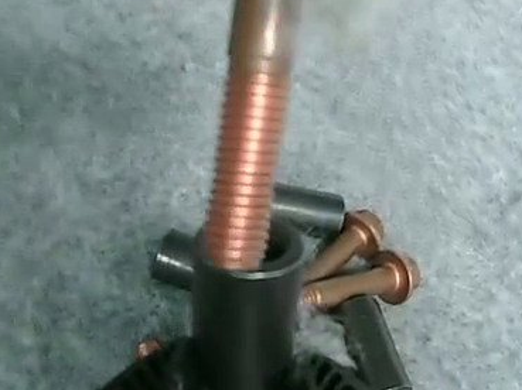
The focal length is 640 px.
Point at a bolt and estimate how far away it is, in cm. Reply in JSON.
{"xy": [252, 109], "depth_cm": 10.3}
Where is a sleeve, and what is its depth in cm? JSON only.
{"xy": [238, 322], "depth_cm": 10.9}
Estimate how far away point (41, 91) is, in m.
0.233
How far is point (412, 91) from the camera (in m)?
0.309
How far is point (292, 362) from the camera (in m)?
0.122
